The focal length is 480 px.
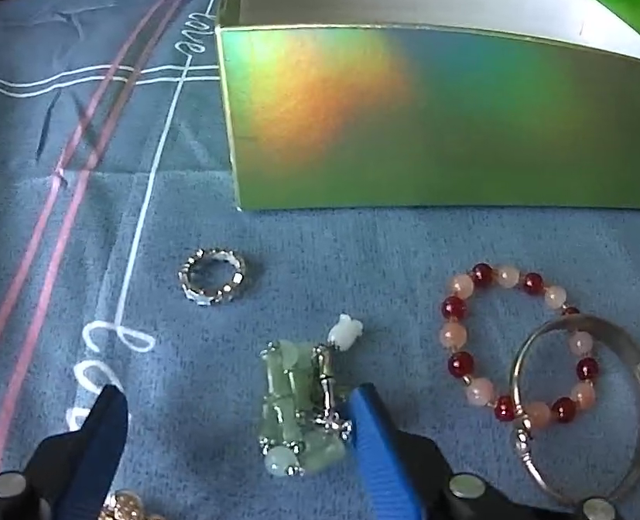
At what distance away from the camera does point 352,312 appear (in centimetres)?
15.1

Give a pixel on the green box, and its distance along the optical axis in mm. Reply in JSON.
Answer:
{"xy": [484, 115], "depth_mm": 147}

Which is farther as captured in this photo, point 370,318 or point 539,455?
point 370,318

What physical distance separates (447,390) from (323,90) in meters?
0.096

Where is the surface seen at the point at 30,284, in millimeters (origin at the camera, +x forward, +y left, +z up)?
(150, 104, -9)

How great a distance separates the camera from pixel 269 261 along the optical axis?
162mm

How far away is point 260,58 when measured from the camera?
126 mm

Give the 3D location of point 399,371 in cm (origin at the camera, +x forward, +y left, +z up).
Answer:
(13.8, -2.4, -3.3)

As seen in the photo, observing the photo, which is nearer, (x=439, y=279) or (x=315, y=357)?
(x=315, y=357)

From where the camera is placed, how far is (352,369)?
0.452 feet

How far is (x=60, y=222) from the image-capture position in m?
0.171

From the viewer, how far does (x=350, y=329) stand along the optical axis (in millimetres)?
144

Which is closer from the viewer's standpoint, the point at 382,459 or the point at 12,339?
the point at 382,459

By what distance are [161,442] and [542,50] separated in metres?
0.163

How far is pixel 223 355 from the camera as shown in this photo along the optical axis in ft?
0.453

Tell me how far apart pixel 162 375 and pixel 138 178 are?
0.094 m

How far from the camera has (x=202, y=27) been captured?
0.950ft

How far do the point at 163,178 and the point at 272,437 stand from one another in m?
0.120
